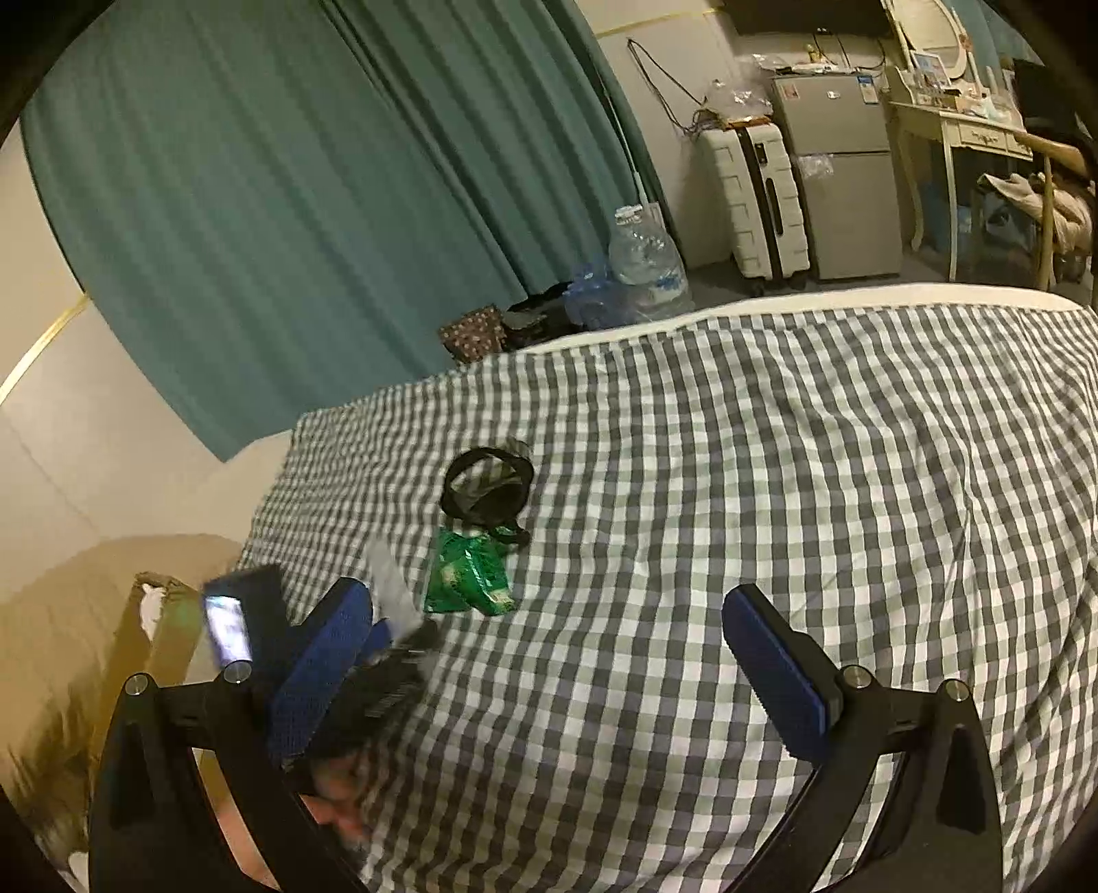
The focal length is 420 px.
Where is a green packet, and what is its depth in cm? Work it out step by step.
Location: (466, 575)
Opposite edges: (469, 606), (473, 536)
Apparent size = √((473 − 469)² + (606 − 536)²) = 70 px
Real size ≈ 4.6 cm
Depth = focal length × real size / apparent size = 420 × 4.6 / 70 = 27.6 cm
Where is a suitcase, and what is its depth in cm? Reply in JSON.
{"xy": [753, 165], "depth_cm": 98.5}
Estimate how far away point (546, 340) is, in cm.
162.0
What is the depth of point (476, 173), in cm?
160.4
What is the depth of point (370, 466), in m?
0.42
